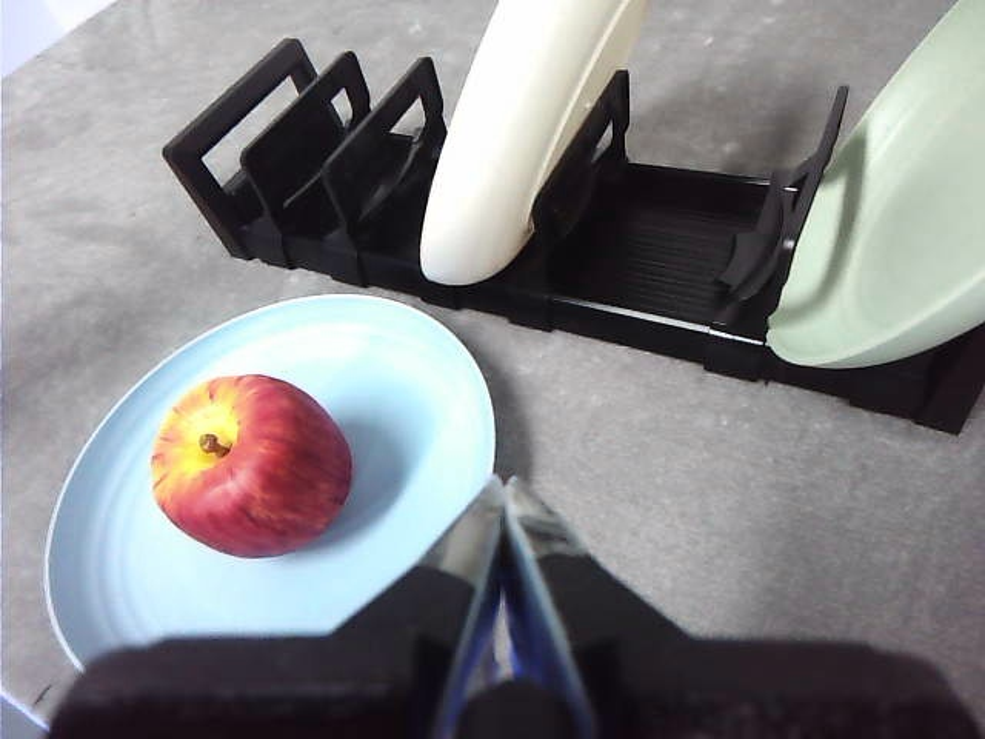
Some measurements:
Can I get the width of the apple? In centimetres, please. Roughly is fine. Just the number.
8

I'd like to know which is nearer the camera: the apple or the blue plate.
apple

